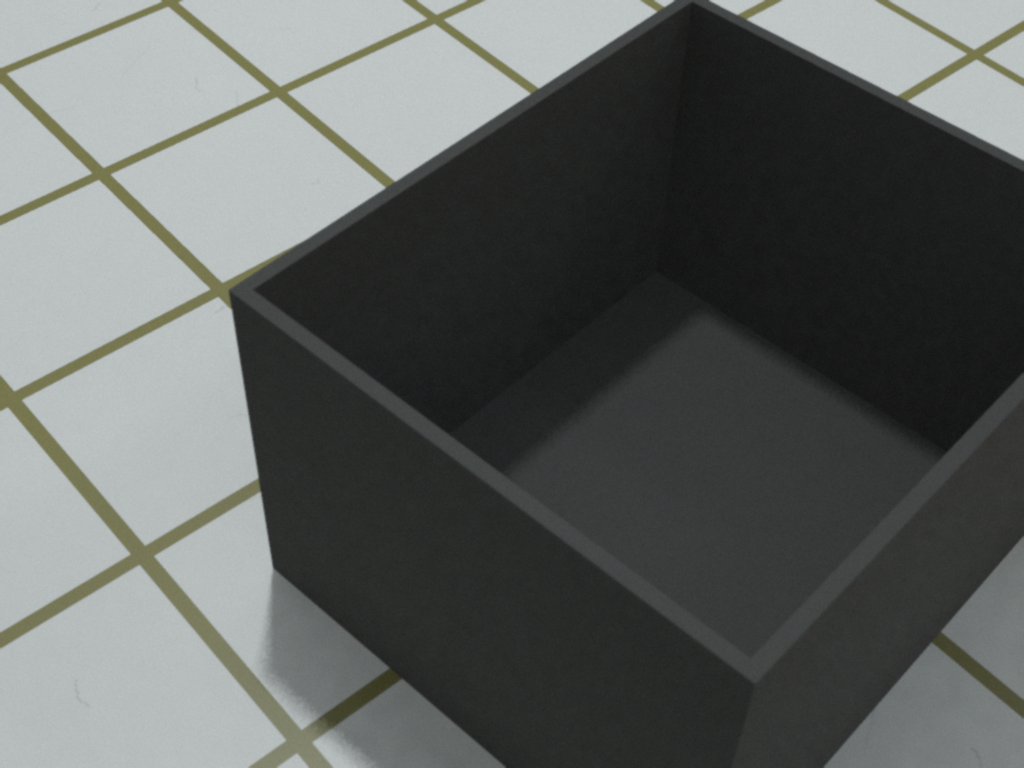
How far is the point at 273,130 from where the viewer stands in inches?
15.63

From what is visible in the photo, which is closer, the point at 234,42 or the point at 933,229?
the point at 933,229

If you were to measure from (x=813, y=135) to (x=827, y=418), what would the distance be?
0.065 m

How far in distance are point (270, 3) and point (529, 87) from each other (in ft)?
0.275

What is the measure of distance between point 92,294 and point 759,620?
0.567 feet

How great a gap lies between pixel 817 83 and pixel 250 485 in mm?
142

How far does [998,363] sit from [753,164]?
0.065 meters

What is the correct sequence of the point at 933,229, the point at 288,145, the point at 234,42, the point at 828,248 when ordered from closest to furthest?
the point at 933,229
the point at 828,248
the point at 288,145
the point at 234,42

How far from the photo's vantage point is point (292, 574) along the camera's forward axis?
29.7cm

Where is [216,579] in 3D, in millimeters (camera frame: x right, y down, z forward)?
(-59, 39, 301)

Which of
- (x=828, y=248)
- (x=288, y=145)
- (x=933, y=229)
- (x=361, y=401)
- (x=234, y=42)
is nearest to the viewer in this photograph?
(x=361, y=401)

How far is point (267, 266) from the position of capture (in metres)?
0.249

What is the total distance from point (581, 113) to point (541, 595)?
0.109 m

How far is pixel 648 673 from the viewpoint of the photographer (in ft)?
0.712

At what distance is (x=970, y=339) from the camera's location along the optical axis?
0.302 metres

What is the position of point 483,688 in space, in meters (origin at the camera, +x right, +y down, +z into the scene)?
(-0.005, 0.053, 0.262)

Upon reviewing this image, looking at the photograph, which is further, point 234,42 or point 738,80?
point 234,42

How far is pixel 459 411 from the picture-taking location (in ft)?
1.057

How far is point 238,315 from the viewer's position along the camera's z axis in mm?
248

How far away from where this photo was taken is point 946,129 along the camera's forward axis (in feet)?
0.914

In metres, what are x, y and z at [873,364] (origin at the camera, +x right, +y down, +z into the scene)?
(0.078, -0.004, 0.326)

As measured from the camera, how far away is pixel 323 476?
26.0 centimetres

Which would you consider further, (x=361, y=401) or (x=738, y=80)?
(x=738, y=80)
